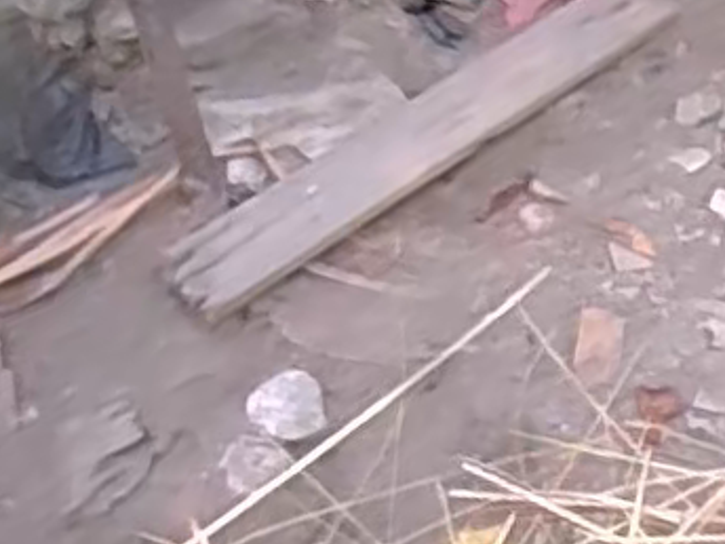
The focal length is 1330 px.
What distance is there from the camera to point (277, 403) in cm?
109.7

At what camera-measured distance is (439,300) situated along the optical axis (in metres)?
1.155

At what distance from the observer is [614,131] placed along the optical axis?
1.256 m

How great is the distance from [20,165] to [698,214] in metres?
0.648

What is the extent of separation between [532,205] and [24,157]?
0.494m

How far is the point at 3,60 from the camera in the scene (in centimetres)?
137.4

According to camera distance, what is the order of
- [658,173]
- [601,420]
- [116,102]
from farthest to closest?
[116,102] → [658,173] → [601,420]

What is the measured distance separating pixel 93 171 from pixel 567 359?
0.519 m

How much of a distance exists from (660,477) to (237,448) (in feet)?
1.107

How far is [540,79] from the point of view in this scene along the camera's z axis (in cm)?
129.7

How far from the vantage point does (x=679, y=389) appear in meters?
1.068

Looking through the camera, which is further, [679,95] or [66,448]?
[679,95]

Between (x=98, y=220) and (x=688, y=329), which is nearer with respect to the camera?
(x=688, y=329)

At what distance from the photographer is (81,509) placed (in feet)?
3.514

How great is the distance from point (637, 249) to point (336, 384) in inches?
11.60

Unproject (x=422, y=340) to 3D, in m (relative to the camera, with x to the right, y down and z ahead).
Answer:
(0.051, 0.058, 1.127)

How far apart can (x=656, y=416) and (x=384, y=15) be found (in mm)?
542

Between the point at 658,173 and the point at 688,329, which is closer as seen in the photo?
the point at 688,329

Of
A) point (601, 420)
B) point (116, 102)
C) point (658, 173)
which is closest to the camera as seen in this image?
point (601, 420)

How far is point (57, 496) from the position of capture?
42.48 inches

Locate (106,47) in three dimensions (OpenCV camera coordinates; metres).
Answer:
(-0.255, -0.225, 1.363)

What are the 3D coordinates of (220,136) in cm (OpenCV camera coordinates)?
(-13.2, -12.7, 125.9)

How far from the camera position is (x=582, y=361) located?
1.087 meters
